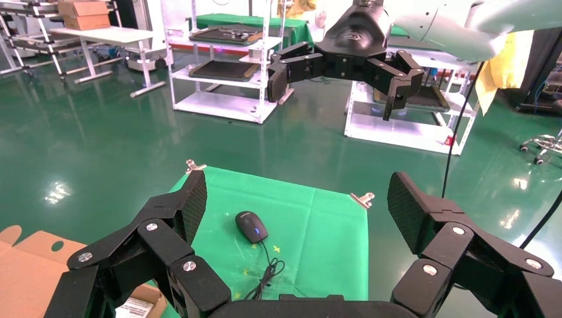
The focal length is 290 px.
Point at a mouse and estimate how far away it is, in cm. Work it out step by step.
Location: (248, 222)
Edge pixels: (241, 212), (261, 240)
Size in pixels = √((261 - 241)² + (240 - 212)²) = 34 px
True size ≈ 8.7 cm
Depth = focal length × true size / size in pixels = 290 × 8.7 / 34 = 74.2 cm
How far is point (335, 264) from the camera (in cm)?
65.8
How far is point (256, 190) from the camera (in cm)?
84.9
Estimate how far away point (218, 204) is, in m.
0.793
